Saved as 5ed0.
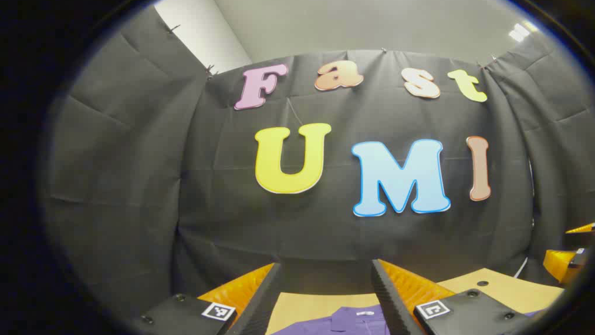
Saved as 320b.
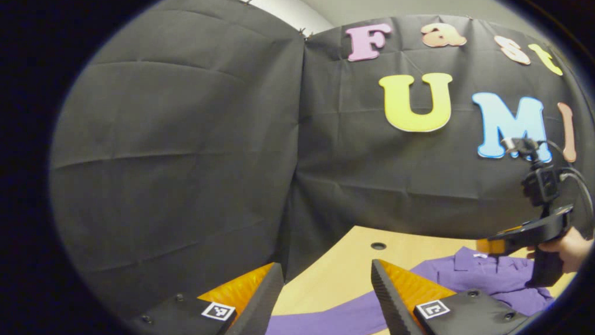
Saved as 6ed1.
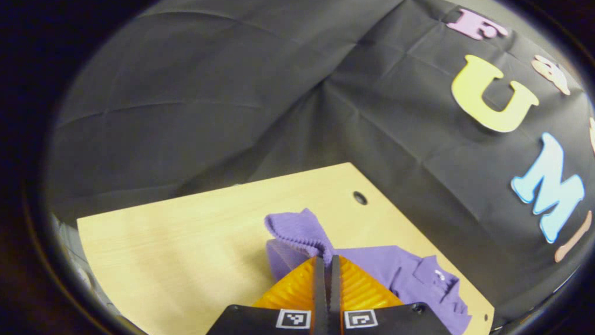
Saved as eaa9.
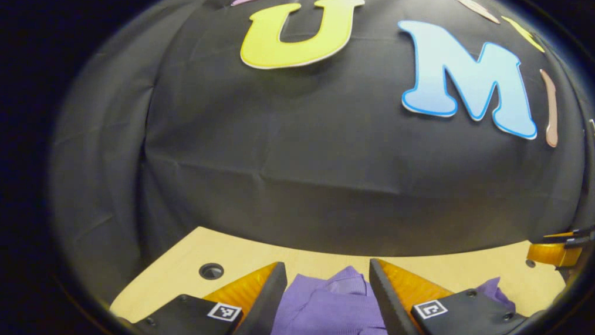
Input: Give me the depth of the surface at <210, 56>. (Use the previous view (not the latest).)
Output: 20.2 in
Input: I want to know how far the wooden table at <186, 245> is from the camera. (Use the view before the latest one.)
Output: 8.9 in
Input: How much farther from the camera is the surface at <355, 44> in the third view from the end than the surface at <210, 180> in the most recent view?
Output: 16.2 in
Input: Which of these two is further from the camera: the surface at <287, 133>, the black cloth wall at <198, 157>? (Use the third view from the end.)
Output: the surface at <287, 133>
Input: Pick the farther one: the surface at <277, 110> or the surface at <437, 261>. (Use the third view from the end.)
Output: the surface at <277, 110>
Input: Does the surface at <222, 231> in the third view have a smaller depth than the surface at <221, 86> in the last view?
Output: yes
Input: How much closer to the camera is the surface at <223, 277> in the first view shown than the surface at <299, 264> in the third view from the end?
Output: 16.3 in
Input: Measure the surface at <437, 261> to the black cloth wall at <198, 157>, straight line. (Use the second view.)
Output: 38.7 in
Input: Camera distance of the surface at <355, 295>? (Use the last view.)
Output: 9.8 in
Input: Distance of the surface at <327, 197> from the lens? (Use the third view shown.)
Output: 18.8 in
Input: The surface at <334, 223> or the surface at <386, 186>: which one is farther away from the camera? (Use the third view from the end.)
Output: the surface at <334, 223>
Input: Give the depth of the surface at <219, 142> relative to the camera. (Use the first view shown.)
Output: 38.8 in
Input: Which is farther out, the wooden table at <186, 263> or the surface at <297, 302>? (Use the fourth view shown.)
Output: the wooden table at <186, 263>
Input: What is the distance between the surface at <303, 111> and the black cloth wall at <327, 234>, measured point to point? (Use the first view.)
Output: 25.3 in
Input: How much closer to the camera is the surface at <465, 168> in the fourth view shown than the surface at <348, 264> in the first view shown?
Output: 13.2 in
